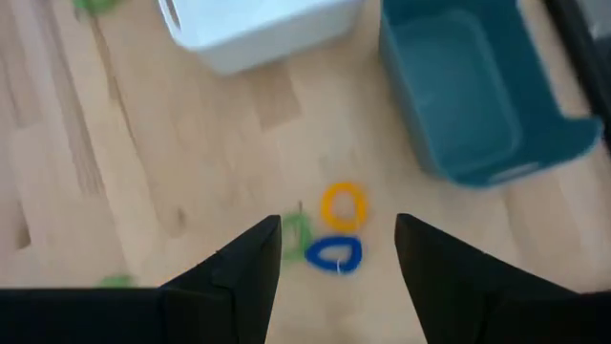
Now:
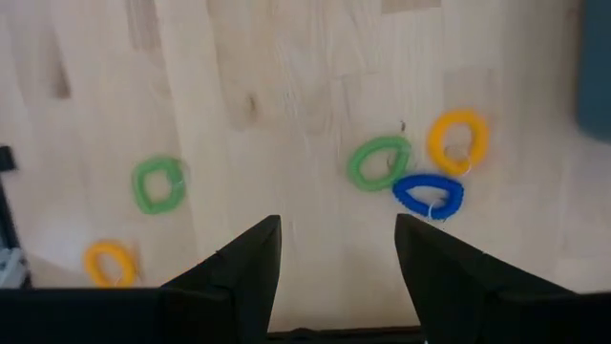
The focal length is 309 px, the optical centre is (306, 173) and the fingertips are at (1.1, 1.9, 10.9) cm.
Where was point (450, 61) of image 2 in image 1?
[321, 151]
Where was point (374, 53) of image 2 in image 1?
[265, 157]
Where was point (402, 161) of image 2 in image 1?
[306, 232]
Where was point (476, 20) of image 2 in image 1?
[330, 121]
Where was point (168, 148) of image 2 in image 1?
[118, 267]
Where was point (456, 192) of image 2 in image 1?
[355, 245]
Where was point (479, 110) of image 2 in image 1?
[353, 180]
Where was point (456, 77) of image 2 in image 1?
[330, 161]
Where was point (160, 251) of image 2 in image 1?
out of view
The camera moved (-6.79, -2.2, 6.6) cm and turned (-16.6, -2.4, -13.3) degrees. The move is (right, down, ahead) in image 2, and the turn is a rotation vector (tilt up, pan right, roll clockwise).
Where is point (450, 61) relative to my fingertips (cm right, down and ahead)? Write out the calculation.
In image 1: (321, 151)
Lens distortion: small
Without the rotation = (321, 151) rotated by (16.6, 2.4, 13.3) degrees = (351, 63)
Shift in x = 351 - 450 = -99 px
Pixels from centre = 351 - 306 = 45 px
Depth = (focal length * move right - pixels from centre * move ahead) / shift = (309 * (-6.79) - 45 * 6.6) / (-99) = (-2098.11 - 297) / (-99) = -2395.11 / (-99) = 24.2 cm
Right of the camera = (x - centre x) * depth / focal length = (450 - 306) * 24.2 / 309 = 11.3 cm
Down from the camera = (y - centre y) * depth / focal length = (61 - 173) * 24.2 / 309 = -8.8 cm
Offset = (right, down, depth) - fingertips = (11.3, -8.8, 24.2) - (1.1, 1.9, 10.9) = (10.2, -10.7, 13.3) cm
Between the fingers? no
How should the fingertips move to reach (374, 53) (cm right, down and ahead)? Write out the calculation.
In image 1: (265, 157)
Lens distortion: small
Without the rotation = (265, 157) rotated by (16.6, 2.4, 13.3) degrees = (292, 56)
Shift in x = 292 - 374 = -82 px
Pixels from centre = 292 - 306 = -14 px
Depth = (focal length * move right - pixels from centre * move ahead) / shift = (309 * (-6.79) - (-14) * 6.6) / (-82) = (-2098.11 - (-92.4)) / (-82) = -2005.71 / (-82) = 24.5 cm
Right of the camera = (x - centre x) * depth / focal length = (374 - 306) * 24.5 / 309 = 5.4 cm
Down from the camera = (y - centre y) * depth / focal length = (53 - 173) * 24.5 / 309 = -9.5 cm
Offset = (right, down, depth) - fingertips = (5.4, -9.5, 24.5) - (1.1, 1.9, 10.9) = (4.3, -11.4, 13.6) cm
Between the fingers? no
